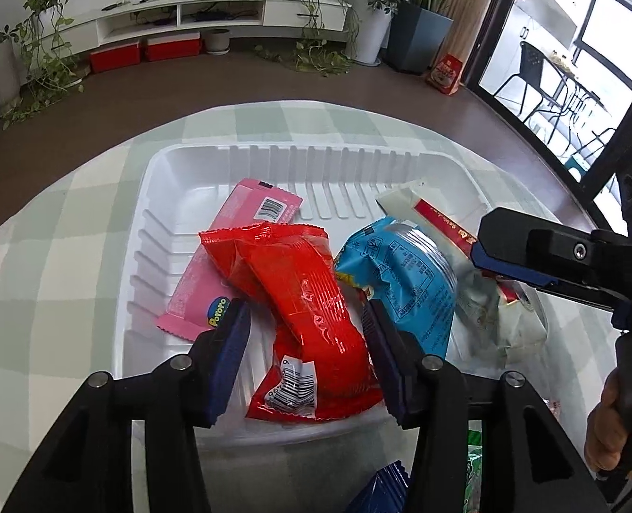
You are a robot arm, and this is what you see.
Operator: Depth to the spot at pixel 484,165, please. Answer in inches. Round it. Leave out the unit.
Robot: 14
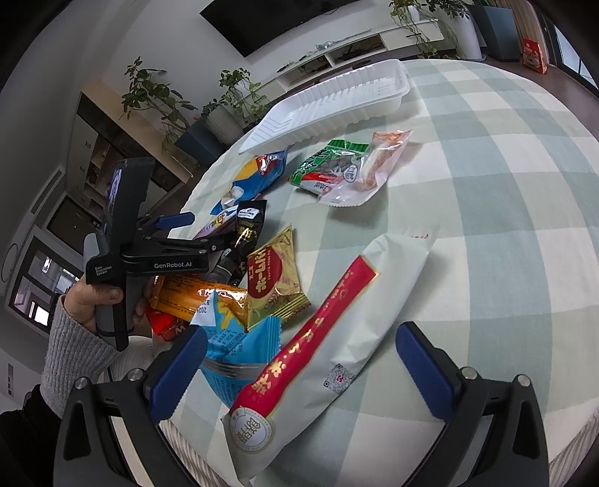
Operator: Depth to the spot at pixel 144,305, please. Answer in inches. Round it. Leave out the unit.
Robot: 8
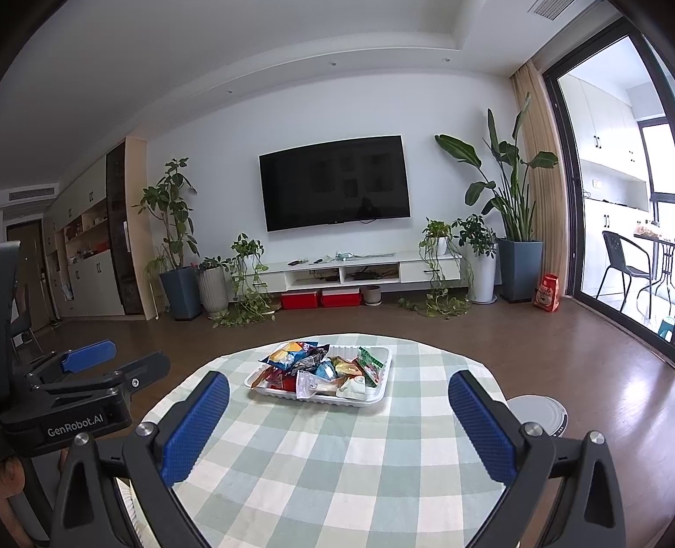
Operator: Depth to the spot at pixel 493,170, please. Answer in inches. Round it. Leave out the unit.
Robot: 79
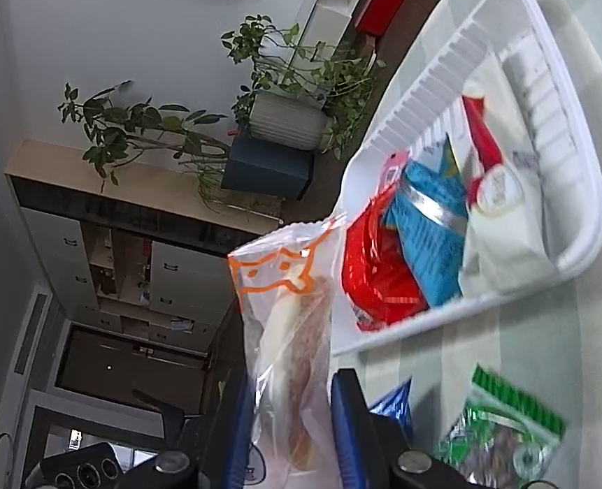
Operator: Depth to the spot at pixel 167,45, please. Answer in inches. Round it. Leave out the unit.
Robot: 87
